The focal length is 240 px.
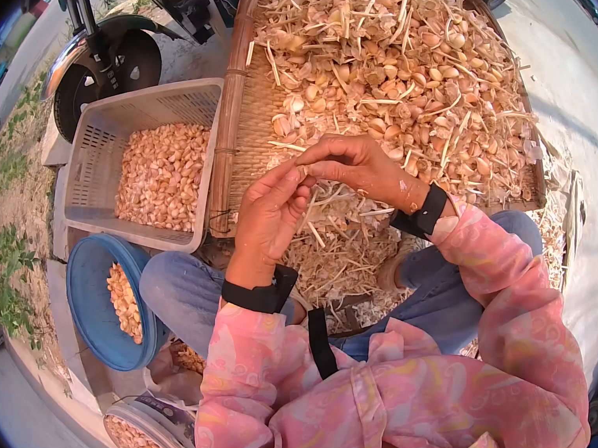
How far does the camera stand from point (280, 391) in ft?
1.036

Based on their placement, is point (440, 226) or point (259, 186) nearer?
point (440, 226)

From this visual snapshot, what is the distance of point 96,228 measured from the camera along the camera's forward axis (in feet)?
1.507

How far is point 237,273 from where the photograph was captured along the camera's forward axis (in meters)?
0.253

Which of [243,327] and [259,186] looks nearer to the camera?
[243,327]

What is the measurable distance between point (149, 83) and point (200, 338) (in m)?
0.940

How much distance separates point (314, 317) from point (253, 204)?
0.288 metres

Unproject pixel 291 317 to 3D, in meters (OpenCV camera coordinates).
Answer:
(-0.020, 0.227, 0.558)

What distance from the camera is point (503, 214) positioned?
10.63 inches

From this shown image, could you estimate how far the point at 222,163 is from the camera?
35.3 centimetres

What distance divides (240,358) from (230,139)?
0.309 metres

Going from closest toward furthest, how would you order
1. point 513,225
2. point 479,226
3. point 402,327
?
point 479,226 < point 513,225 < point 402,327

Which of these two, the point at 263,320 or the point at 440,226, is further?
the point at 263,320

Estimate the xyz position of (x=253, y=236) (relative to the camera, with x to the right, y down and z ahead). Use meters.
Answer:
(-0.047, 0.013, 0.247)

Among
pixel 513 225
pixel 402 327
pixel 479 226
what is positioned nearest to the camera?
pixel 479 226

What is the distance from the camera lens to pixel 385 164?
23.8cm

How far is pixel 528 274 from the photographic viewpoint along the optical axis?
0.553ft

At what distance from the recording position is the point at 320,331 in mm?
388

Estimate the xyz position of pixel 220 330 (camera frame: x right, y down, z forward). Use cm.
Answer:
(-9.4, 12.3, 25.1)

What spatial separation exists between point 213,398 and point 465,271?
1.203 ft

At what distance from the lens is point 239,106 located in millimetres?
345

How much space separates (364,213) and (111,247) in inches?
19.45

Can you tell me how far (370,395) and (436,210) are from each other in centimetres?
21.1
